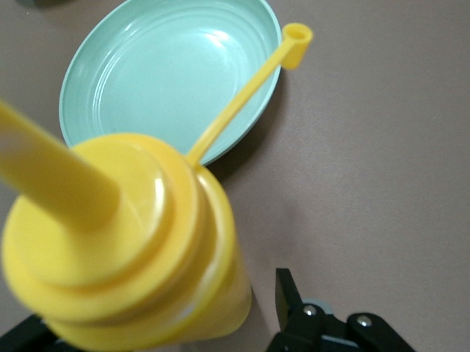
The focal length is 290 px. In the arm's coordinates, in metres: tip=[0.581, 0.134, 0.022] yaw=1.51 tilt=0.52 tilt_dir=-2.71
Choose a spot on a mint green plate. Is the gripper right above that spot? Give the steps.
Mint green plate: at (158, 67)
Going straight down, the gripper lands at: (218, 280)
Error right in the image ≈ -0.067 m
Error up in the image ≈ 0.186 m
Image right, in the arm's axes = (cos(yaw), sin(yaw)) = (cos(1.51), sin(1.51)) = (0.061, 0.998)
Image up, in the arm's axes = (-sin(yaw), cos(yaw)) = (-0.998, 0.061)
Move = error right × image right + error up × image up = -0.067 × (0.061, 0.998) + 0.186 × (-0.998, 0.061) = (-0.190, -0.056) m
New position = tip + move = (0.581, 0.134) + (-0.190, -0.056) = (0.391, 0.078) m
Distance to move = √((-0.190)² + (-0.056)²) = 0.198 m
Lined up (within 0.02 m)? 0.198 ≥ 0.02, so no
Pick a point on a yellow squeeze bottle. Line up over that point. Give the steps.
Yellow squeeze bottle: at (121, 251)
Going straight down, the gripper lands at: (218, 280)
Error right in the image ≈ 0.016 m, ignoring height (the point only appears left of the landing spot because of the viewpoint)
Error up in the image ≈ 0.008 m
Image right, in the arm's axes = (cos(yaw), sin(yaw)) = (cos(1.51), sin(1.51)) = (0.061, 0.998)
Image up, in the arm's axes = (-sin(yaw), cos(yaw)) = (-0.998, 0.061)
Move = error right × image right + error up × image up = 0.016 × (0.061, 0.998) + 0.008 × (-0.998, 0.061) = (-0.007, 0.016) m
New position = tip + move = (0.581, 0.134) + (-0.007, 0.016) = (0.574, 0.150) m
Distance to move = √((-0.007)² + 0.016²) = 0.017 m
Lined up already (within 0.02 m)? 0.017 < 0.02, so yes
